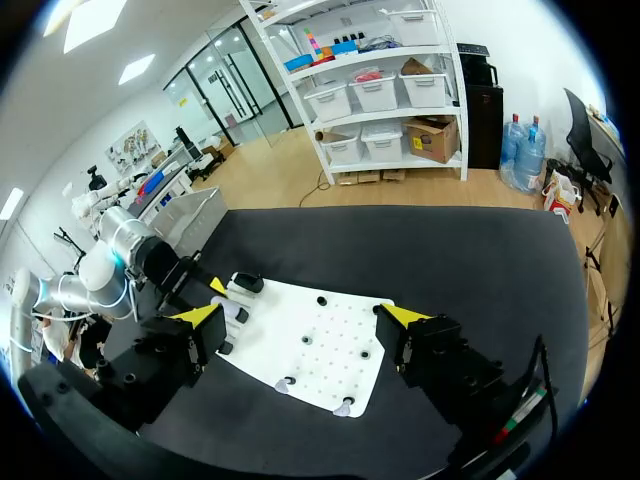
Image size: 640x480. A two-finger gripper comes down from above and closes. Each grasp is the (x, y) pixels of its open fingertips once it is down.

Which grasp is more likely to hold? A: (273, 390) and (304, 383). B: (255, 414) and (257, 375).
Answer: A

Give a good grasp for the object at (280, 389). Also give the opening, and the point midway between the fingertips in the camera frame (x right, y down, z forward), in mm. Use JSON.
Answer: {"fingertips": [[288, 407], [289, 364]], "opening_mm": 60, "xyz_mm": [-23, 190, 213]}

